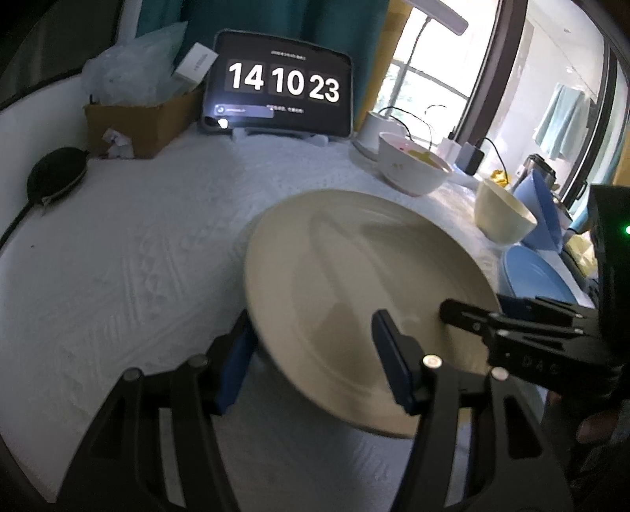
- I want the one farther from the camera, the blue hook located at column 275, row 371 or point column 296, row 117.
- I don't see a blue hook.
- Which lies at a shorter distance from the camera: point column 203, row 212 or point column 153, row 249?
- Point column 153, row 249, it seems.
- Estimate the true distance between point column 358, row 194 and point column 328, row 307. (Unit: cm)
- Just about 11.0 centimetres.
